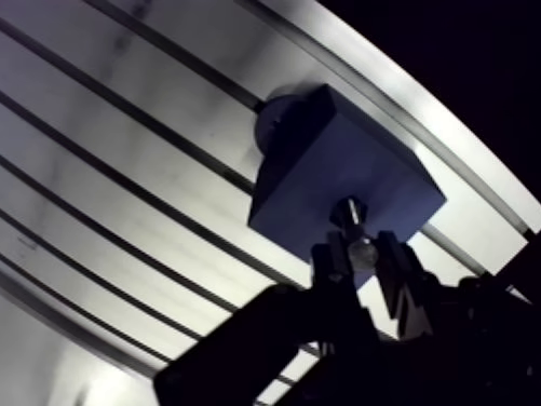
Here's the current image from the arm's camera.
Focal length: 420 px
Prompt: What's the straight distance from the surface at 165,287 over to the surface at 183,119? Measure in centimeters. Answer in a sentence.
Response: In the real scene, the surface at 165,287 and the surface at 183,119 are separated by 14.3 centimetres, point to point.

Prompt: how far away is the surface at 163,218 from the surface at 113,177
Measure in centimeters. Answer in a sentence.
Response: The surface at 163,218 lies at a distance from the surface at 113,177 of about 4.8 centimetres.

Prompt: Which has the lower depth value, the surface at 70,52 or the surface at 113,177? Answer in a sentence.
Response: The nearer to the camera, of the surface at 70,52 and the surface at 113,177, is the surface at 70,52.

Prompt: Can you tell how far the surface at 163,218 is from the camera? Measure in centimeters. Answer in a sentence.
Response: The estimated depth of the surface at 163,218 from the camera is 29.6 centimetres.

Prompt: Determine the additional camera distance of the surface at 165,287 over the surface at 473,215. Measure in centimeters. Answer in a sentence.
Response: With the surface at 473,215 set to zero depth, the surface at 165,287 sits at 4.6 centimetres.

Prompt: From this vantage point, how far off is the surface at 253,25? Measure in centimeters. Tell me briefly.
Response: The depth of the surface at 253,25 is 23.1 centimetres.

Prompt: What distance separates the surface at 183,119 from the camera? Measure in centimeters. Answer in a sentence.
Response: Measured from the camera, the surface at 183,119 is 26.0 centimetres away.

